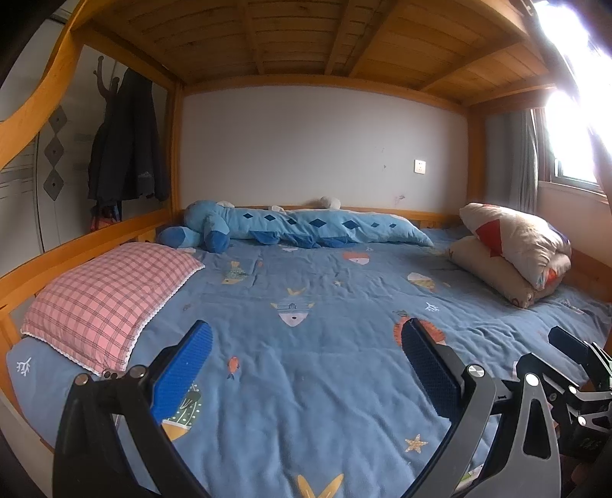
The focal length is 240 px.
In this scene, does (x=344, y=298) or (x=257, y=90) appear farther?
(x=257, y=90)

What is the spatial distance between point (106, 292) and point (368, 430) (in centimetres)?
61.2

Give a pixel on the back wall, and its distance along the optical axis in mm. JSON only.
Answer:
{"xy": [306, 145], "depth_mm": 1273}

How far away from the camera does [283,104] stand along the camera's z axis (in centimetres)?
118.3

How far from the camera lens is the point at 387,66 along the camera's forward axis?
3.015 feet

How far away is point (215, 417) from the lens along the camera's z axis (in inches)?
11.43

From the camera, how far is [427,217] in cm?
141.0

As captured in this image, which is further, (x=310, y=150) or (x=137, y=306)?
(x=310, y=150)

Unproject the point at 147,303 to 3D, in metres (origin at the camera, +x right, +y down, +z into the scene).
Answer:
(-0.413, 0.123, 0.496)

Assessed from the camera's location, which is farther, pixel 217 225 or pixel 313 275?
pixel 217 225

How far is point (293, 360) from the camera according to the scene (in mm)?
439

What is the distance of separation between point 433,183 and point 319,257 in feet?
3.250

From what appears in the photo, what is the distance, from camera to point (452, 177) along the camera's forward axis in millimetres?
1373

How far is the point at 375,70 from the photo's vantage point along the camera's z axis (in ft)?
3.243

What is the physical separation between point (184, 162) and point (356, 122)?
1.087m

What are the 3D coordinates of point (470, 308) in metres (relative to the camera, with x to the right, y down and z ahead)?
(0.520, 0.168, 0.608)

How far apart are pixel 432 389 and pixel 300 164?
4.469ft

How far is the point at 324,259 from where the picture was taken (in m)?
1.042

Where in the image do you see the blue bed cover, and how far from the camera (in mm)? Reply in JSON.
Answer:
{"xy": [306, 402], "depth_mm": 337}
